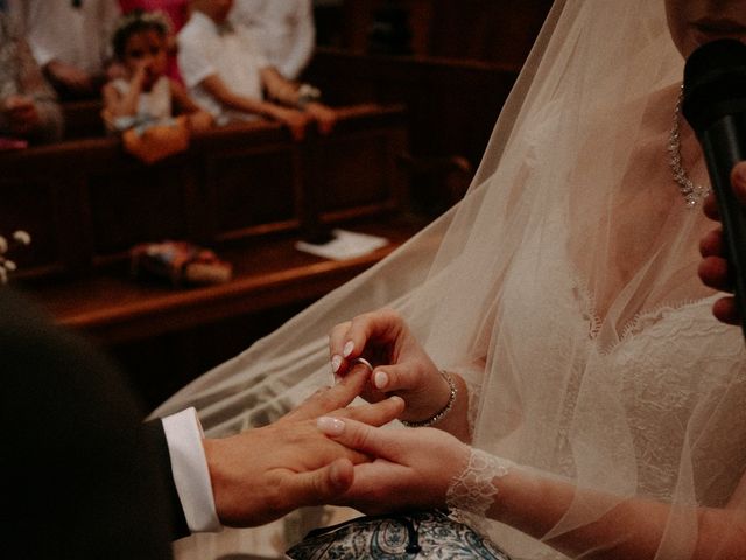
the white paper on pew depth value ... 3.25 meters
the dark suit sleeve at (168, 478) camera depth ... 1.33 meters
